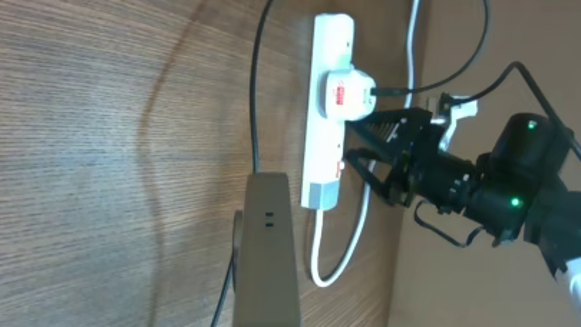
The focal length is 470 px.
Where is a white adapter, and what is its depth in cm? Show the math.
Position in the image: (340, 102)
Edges: (333, 206), (348, 16)
Span in the image = √((348 − 333)² + (206 − 16)²) = 191 px
True span ≈ 20.2 cm
Depth = focal length × true span ÷ span in the image = 470 × 20.2 ÷ 191 = 49.7 cm
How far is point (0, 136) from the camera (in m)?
0.23
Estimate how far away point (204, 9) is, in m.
0.33
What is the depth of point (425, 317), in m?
0.88
